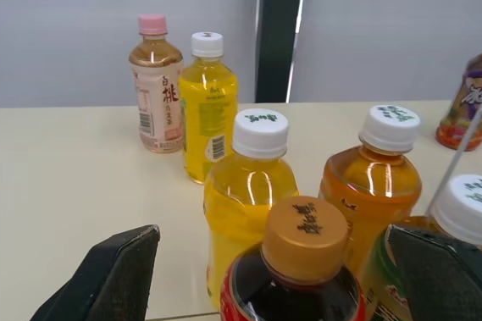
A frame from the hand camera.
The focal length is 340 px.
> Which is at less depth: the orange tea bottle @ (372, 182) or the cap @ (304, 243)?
the cap
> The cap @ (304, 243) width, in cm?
2.7 centimetres
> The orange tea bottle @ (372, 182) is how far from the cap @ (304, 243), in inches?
4.2 inches
